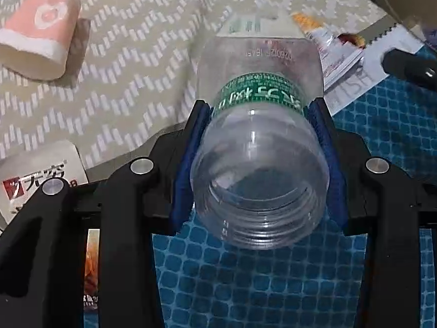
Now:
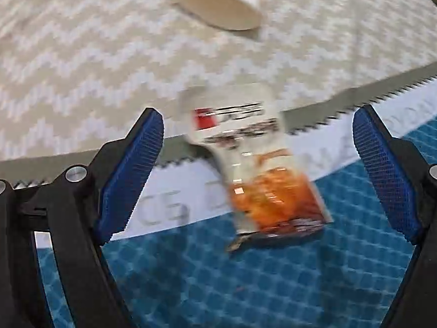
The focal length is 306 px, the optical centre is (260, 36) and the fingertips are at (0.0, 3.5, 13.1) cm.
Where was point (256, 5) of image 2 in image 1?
[55, 52]
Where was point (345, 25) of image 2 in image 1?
[178, 39]
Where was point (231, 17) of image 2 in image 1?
[40, 70]
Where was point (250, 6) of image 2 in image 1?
[46, 56]
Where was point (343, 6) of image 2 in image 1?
[182, 13]
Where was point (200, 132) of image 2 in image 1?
[12, 201]
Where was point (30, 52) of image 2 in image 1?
out of view
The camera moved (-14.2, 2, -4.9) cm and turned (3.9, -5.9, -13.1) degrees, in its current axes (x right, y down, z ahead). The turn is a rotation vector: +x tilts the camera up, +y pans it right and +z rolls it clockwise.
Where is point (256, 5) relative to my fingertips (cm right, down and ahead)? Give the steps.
Match in image 1: (55, 52)
Lens distortion: too large to triangulate
Depth by eye ≈ 26.4 cm
Right of the camera = (x − centre x) × depth / focal length = (256 − 260) × 26.4 / 306 = -0.3 cm
Down from the camera = (y − centre y) × depth / focal length = (5 − 36) × 26.4 / 306 = -2.7 cm
From the fingertips = (right, down, depth) − fingertips = (-0.3, -2.7, 26.4) − (0.0, 3.5, 13.1) = (-0.3, -6.2, 13.3) cm
If I closed now, would that point be between the fingertips? no
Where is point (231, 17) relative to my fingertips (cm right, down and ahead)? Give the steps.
Match in image 1: (40, 70)
Lens distortion: too large to triangulate
Depth by eye ≈ 27.8 cm
Right of the camera = (x − centre x) × depth / focal length = (231 − 260) × 27.8 / 306 = -2.6 cm
Down from the camera = (y − centre y) × depth / focal length = (17 − 36) × 27.8 / 306 = -1.7 cm
From the fingertips = (right, down, depth) − fingertips = (-2.6, -1.7, 27.8) − (0.0, 3.5, 13.1) = (-2.6, -5.2, 14.7) cm
If I closed now, would that point be between the fingertips? no
